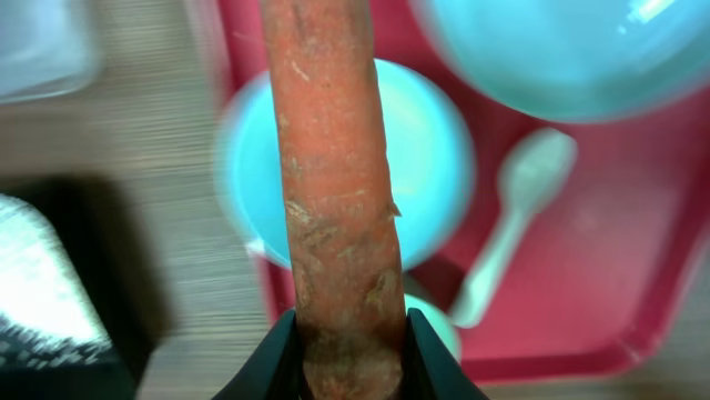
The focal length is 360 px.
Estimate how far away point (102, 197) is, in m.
0.24
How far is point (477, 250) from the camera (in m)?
0.25
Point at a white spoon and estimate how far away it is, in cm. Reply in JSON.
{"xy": [538, 165], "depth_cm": 21.5}
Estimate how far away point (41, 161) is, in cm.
22.4
